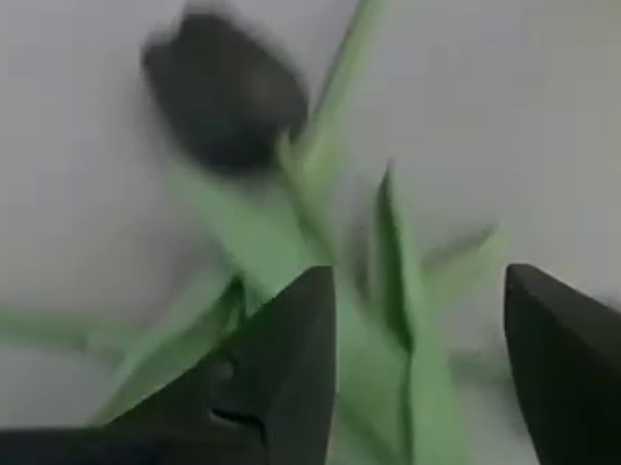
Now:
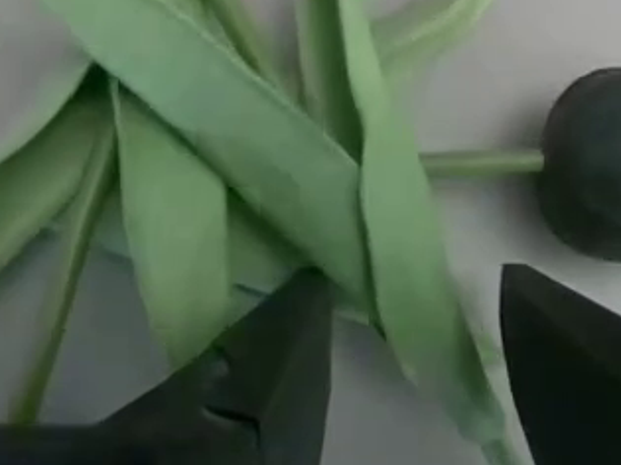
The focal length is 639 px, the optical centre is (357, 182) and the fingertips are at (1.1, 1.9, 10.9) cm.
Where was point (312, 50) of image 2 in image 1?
[378, 265]
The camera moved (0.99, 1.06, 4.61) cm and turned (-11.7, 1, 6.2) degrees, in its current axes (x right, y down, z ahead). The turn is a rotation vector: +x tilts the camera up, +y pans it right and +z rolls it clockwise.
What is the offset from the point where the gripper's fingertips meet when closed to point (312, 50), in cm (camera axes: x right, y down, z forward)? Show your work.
In image 1: (378, 265)
Lens distortion: small
Corrected for the turn = (378, 265) rotated by (11.7, -1, -6.2) degrees = (368, 132)
Parallax in y = 132 − 50 = 82 px
Pixels from centre = 132 − 182 = -50 px
Depth = (focal length × move down − pixels from centre × move ahead) / parallax = (639 × 1.06 − (-50) × 4.61) / 82 = (677.34 − (-230.5)) / 82 = 907.84 / 82 = 11.1 cm
Right of the camera = (x − centre x) × depth / focal length = (312 − 357) × 11.1 / 639 = -0.8 cm
Down from the camera = (y − centre y) × depth / focal length = (50 − 182) × 11.1 / 639 = -2.3 cm
From the fingertips = (right, down, depth) − fingertips = (-0.8, -2.3, 11.1) − (1.1, 1.9, 10.9) = (-1.9, -4.2, 0.2) cm
Between the fingers? no
